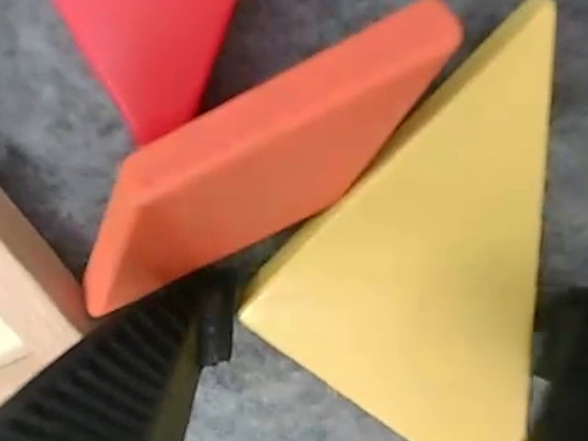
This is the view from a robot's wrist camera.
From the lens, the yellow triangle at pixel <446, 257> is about 10.7 cm away.
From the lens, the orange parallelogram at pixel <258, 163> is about 8.1 cm away.
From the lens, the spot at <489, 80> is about 9.1 cm away.
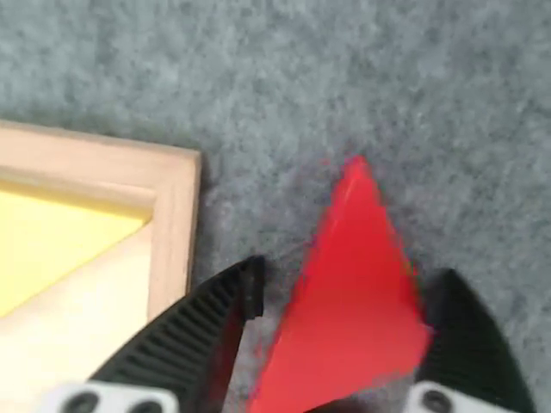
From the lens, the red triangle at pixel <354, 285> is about 11.4 cm away.
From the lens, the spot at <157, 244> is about 10.4 cm away.
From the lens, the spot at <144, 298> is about 11.7 cm away.
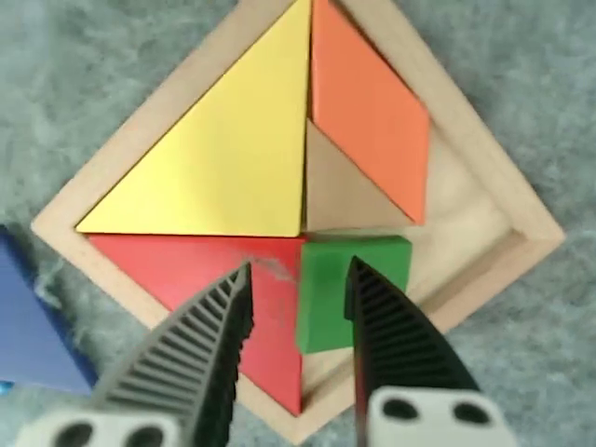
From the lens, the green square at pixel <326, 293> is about 13.0 cm away.
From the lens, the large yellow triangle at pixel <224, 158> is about 11.8 cm away.
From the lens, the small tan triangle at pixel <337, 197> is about 12.1 cm away.
